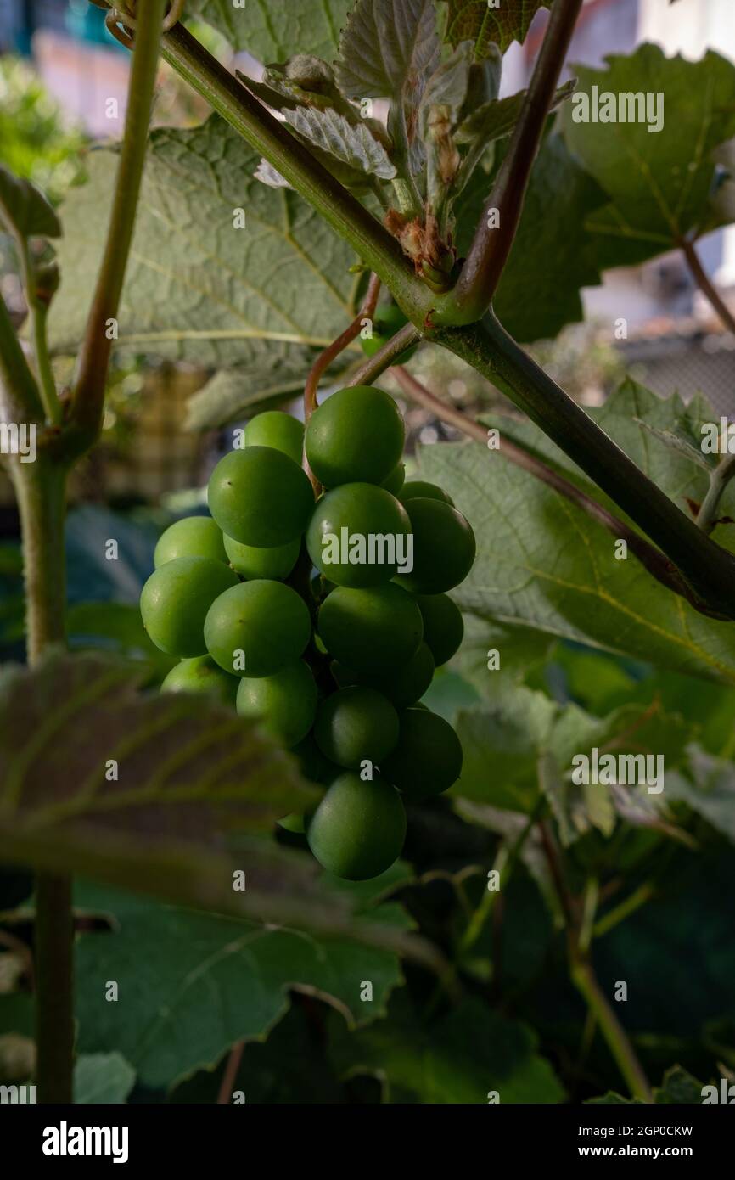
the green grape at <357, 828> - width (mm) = 17
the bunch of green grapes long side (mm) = 77
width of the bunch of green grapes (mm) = 52
